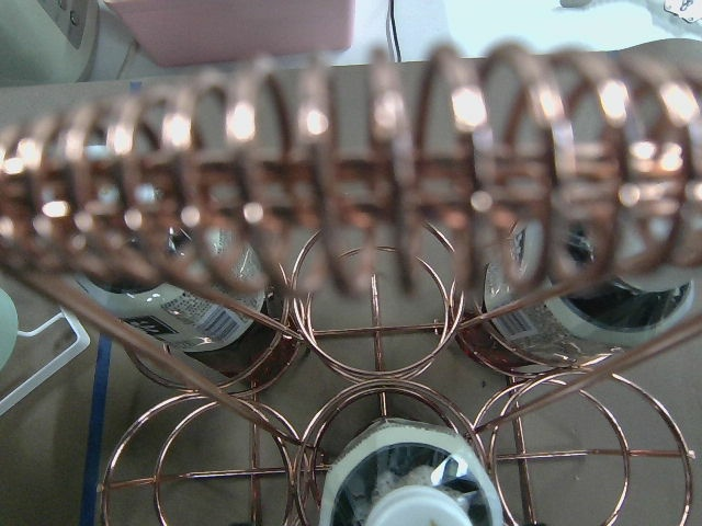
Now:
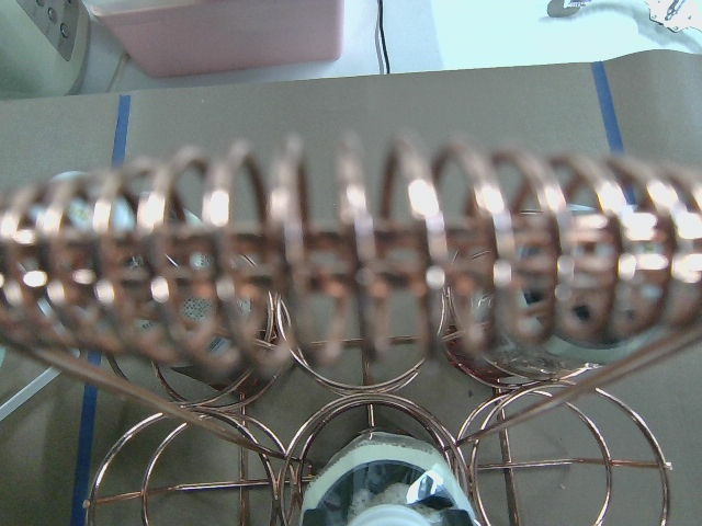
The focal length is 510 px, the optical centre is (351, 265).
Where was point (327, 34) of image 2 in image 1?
[338, 23]
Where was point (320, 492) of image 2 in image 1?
[343, 474]
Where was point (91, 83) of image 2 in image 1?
[100, 72]
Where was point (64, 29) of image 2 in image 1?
[73, 16]
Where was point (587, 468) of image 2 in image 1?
[602, 459]
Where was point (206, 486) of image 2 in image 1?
[218, 473]
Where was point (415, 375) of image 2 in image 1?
[430, 363]
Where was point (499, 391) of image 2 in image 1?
[514, 381]
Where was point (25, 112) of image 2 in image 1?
[35, 98]
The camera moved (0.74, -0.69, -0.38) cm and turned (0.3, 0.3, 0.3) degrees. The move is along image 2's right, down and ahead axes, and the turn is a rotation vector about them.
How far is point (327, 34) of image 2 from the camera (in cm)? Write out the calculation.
Same point in image 1: (338, 23)
Lens distortion: small
Without the rotation = (338, 23) rotated by (-0.3, -0.3, -0.3) degrees = (334, 26)
Shift in y = 26 - 34 = -8 px, too small to triangulate
Depth by eye ≈ 51.9 cm
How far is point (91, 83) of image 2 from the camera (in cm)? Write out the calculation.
Same point in image 1: (100, 72)
Lens distortion: small
Without the rotation = (100, 72) rotated by (-0.3, -0.3, -0.3) degrees = (96, 76)
Shift in y = 76 - 83 = -7 px, too small to triangulate
Depth by eye ≈ 55.3 cm
